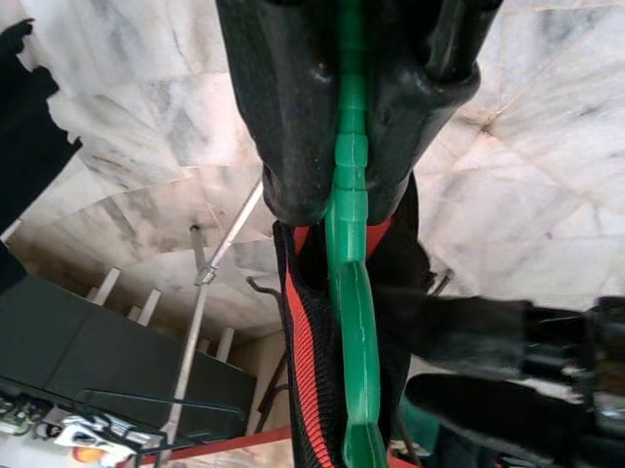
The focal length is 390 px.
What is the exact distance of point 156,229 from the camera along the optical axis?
1.424m

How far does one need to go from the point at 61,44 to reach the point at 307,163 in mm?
1134

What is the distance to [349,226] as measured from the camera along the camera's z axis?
71mm

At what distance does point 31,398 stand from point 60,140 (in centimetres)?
85.3

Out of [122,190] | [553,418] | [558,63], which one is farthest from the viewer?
[122,190]

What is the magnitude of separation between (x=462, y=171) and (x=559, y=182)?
0.834 feet

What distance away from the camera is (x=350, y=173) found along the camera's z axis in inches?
2.68

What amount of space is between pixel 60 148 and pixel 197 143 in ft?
1.086

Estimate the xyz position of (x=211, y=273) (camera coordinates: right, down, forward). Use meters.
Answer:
(-0.264, 0.088, 1.020)

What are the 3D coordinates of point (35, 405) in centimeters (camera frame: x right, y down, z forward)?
(-87.9, 52.6, 122.5)

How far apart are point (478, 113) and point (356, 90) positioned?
959 millimetres

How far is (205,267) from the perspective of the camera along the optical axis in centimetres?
104.2

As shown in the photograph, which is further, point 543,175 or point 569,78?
point 543,175

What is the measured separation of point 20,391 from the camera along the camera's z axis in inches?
47.15

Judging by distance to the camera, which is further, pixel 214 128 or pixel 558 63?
pixel 214 128

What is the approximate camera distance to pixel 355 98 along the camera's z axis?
0.064 m

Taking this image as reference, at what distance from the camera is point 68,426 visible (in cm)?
134.6

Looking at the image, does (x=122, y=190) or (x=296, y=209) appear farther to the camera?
(x=122, y=190)

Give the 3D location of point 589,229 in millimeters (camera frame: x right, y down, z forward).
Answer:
(813, -31, 1127)

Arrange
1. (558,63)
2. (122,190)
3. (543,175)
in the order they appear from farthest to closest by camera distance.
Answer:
(122,190) → (543,175) → (558,63)

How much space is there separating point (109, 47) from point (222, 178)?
0.432 m

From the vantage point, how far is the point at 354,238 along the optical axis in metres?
0.071

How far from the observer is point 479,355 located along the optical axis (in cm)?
15.3
